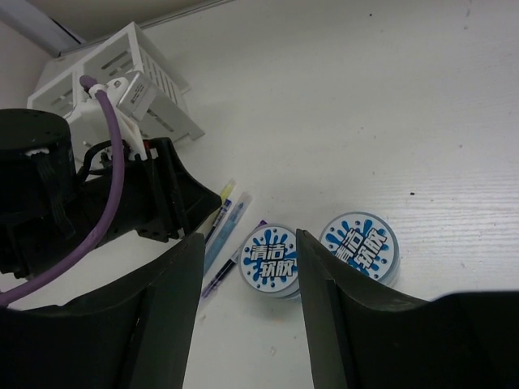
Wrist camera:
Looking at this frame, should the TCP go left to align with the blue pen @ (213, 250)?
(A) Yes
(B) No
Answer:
A
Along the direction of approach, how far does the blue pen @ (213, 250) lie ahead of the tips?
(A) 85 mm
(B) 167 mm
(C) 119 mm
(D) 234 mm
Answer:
C
